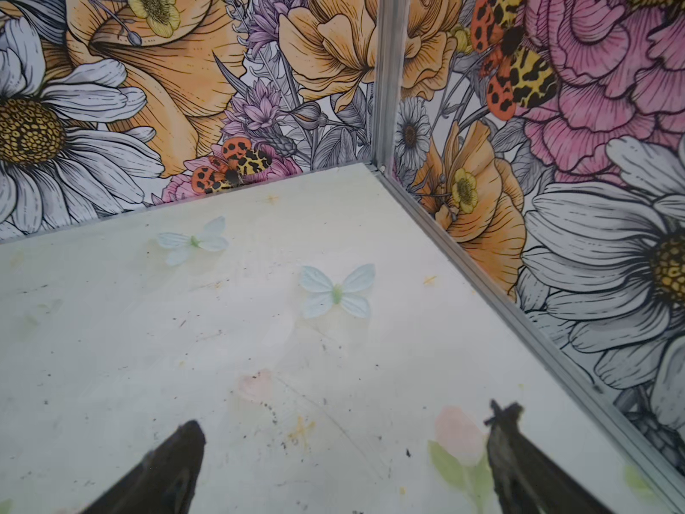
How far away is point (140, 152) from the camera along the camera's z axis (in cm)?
48.1

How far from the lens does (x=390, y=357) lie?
0.978ft

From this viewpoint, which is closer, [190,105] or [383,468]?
[383,468]

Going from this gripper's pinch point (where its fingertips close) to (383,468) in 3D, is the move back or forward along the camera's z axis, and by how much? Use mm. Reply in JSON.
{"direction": "forward", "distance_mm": 141}

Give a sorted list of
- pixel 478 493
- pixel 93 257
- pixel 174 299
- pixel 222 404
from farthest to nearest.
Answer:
pixel 93 257 → pixel 174 299 → pixel 222 404 → pixel 478 493

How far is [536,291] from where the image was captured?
1.192 feet

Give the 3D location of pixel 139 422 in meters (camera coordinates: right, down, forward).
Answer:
(-0.185, 0.141, 0.259)

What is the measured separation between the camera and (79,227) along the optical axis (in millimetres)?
453

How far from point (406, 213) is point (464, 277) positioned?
139 millimetres

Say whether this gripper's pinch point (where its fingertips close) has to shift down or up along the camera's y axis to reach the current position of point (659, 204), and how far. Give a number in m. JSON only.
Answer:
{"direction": "up", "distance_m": 0.094}

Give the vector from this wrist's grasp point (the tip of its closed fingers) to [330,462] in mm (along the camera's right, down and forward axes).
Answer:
(-10, 108, 144)

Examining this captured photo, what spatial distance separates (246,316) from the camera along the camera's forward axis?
33.2 centimetres

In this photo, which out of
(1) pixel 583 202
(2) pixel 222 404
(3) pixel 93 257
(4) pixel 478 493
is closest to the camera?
(4) pixel 478 493

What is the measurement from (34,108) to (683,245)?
73.8cm

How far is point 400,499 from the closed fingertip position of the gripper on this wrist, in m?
0.184

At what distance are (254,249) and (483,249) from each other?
338 millimetres

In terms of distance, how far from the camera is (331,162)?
1.997 feet

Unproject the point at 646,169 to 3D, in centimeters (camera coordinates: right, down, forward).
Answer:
(25.3, -6.8, 24.0)

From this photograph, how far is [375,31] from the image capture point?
19.41 inches

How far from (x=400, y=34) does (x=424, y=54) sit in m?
0.062

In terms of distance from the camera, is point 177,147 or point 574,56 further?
point 177,147

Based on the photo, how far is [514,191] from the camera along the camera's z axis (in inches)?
14.22

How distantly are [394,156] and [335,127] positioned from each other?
0.441 feet

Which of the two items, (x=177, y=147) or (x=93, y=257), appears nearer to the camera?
(x=93, y=257)

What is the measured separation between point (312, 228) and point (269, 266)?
0.292 ft

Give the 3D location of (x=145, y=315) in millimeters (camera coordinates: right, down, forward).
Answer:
(-228, 64, 335)

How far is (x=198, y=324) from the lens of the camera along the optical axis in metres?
0.326
